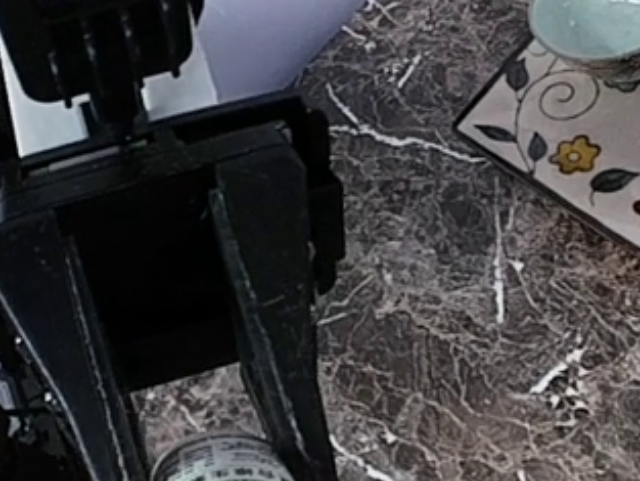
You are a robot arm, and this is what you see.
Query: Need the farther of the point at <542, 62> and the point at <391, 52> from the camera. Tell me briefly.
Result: I think the point at <391, 52>.
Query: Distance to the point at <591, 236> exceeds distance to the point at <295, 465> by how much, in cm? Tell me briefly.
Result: 31.1 centimetres farther.
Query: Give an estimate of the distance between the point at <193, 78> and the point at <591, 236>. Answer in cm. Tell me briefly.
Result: Just about 33.8 centimetres.
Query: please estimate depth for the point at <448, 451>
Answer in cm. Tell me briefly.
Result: It's about 41.2 centimetres away.
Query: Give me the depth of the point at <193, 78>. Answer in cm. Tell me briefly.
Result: The camera is 17.0 centimetres from the point at <193, 78>.
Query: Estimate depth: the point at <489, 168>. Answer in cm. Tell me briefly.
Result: The camera is 50.8 centimetres from the point at <489, 168>.
